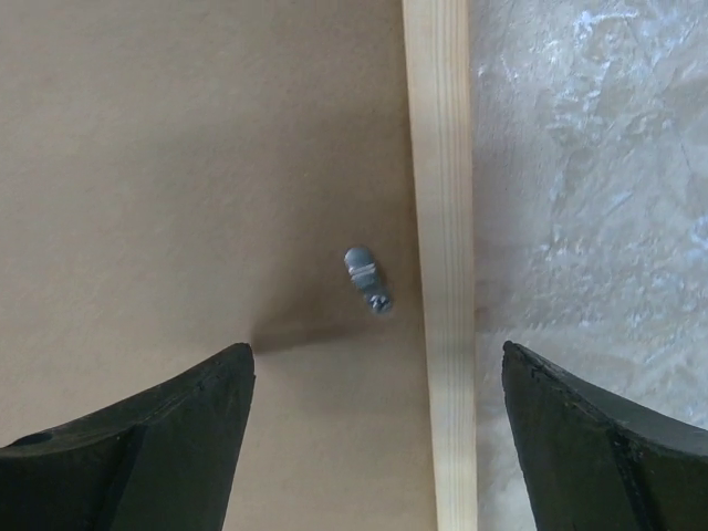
the spot at pixel column 34, row 245 distance to camera ... 150 millimeters
the spot at pixel column 647, row 303 depth (from camera) ... 149 millimeters
farther one between the spot at pixel column 637, row 62 and the spot at pixel column 239, row 297 ... The spot at pixel column 239, row 297
the spot at pixel column 158, row 165 distance from lens ... 138 millimeters
measured distance the spot at pixel column 647, row 303 to the spot at pixel column 34, row 245 ... 192 millimeters
